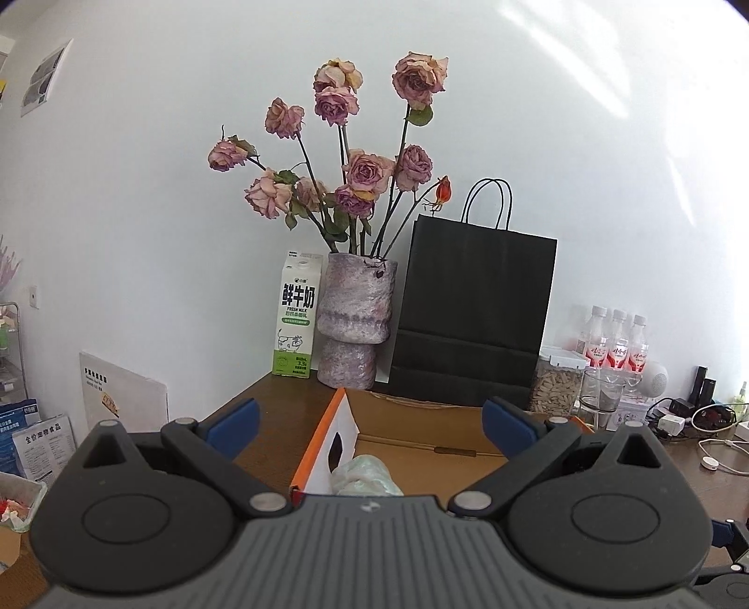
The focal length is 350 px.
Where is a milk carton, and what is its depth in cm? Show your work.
Location: (303, 269)
Edges: (289, 375), (304, 253)
Apparent size = sqrt((304 - 289)^2 + (375 - 253)^2) = 123 px
True size ≈ 23.5 cm
Distance from the camera = focal length * true size / apparent size = 350 * 23.5 / 123 = 66.9 cm
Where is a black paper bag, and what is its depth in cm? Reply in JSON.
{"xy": [477, 290], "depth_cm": 58.5}
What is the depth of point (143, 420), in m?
0.850
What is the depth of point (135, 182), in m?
0.771
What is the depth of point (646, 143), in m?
0.584
